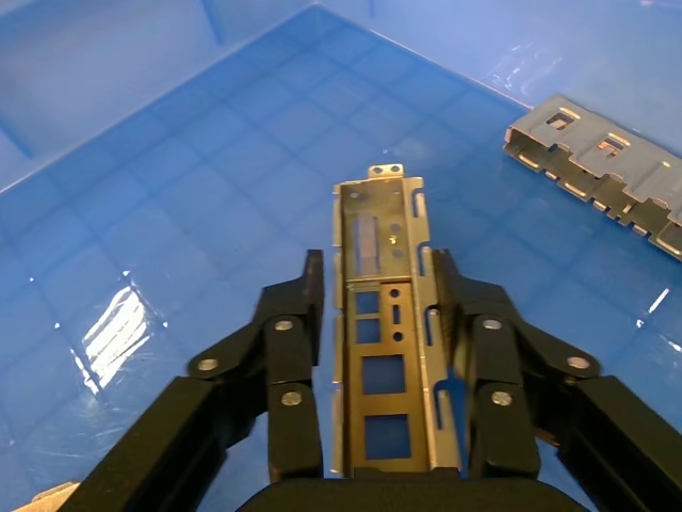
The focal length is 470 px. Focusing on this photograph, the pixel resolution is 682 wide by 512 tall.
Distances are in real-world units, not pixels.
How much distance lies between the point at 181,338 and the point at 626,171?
0.184 metres

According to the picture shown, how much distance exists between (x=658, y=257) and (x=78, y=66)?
26.8 cm

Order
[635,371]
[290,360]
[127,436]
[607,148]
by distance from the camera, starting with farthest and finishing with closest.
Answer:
[607,148] > [635,371] > [290,360] > [127,436]

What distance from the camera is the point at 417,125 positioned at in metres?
0.226

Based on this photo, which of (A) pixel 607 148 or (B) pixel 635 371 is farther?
(A) pixel 607 148

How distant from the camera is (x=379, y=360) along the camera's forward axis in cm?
15.5

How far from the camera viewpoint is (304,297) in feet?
0.442

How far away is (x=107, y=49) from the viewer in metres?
0.229

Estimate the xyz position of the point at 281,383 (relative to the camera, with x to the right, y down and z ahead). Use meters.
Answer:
(-0.013, 0.027, 0.098)

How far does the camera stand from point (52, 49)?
0.701ft

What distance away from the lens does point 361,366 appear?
0.500 feet

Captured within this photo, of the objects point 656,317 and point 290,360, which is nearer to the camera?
point 290,360

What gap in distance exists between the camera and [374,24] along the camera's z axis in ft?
0.883

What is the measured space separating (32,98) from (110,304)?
11.0cm

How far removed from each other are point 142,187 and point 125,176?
0.043 ft

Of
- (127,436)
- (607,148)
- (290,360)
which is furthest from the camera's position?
(607,148)

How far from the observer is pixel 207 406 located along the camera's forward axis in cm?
9.5

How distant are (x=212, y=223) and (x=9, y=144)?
0.357 feet

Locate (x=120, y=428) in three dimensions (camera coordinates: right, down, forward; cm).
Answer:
(-7.6, 6.0, 16.0)

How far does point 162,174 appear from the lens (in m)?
0.225

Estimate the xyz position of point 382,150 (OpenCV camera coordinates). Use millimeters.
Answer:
(19, -49, 219)

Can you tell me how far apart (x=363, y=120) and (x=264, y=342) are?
5.85 inches
